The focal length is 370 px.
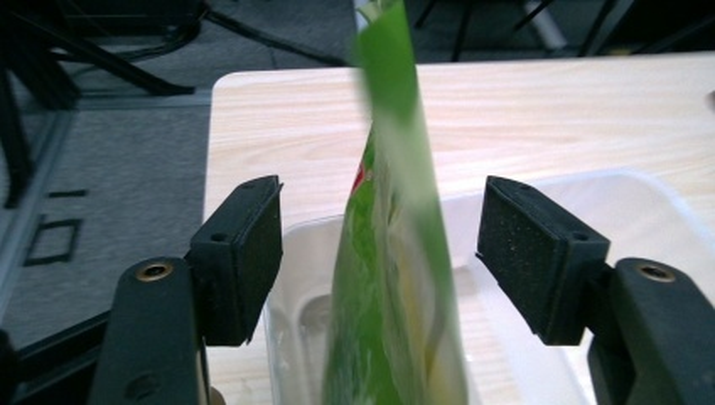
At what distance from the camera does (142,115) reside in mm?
1111

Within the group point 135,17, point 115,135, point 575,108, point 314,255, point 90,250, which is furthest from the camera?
point 135,17

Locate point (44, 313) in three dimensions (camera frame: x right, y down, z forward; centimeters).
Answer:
(-69.6, 24.5, 80.8)

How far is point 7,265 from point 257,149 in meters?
0.931

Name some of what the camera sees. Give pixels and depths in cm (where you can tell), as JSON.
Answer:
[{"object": "container", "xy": [641, 203], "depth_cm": 21.9}, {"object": "blurred pouch", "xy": [392, 253]}]

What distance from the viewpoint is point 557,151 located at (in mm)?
343

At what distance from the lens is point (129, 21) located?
3.861ft

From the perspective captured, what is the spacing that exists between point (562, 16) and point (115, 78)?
64.87 inches

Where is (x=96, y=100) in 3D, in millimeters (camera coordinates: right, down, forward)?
(-810, -318, 1127)

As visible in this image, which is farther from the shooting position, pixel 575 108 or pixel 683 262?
pixel 575 108

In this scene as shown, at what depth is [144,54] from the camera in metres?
1.216

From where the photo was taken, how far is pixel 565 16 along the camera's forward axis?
1.436 meters

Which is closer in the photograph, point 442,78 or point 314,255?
point 314,255

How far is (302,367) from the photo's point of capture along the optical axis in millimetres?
229

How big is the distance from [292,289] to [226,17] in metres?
1.418

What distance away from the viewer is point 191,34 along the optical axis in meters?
1.291

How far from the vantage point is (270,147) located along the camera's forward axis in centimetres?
32.0

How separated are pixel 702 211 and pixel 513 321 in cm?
21.6
